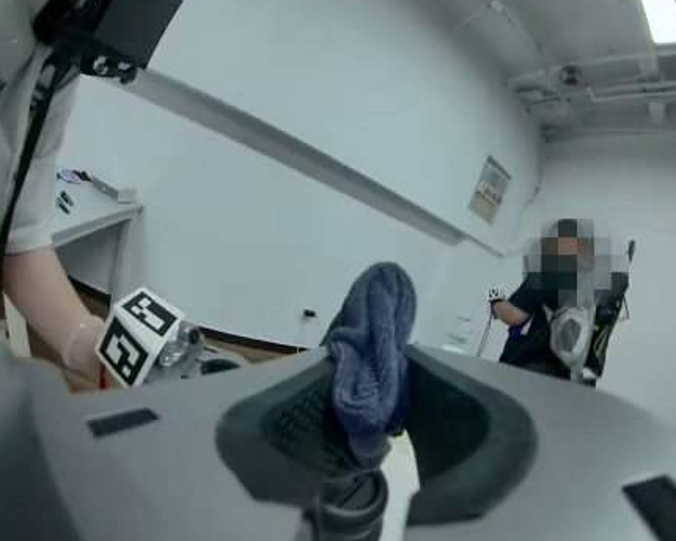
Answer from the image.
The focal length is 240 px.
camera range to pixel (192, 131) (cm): 122.3
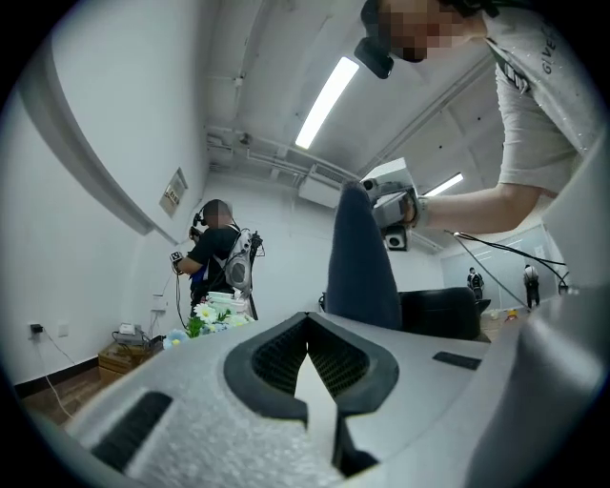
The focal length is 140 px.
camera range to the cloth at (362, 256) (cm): 10.8
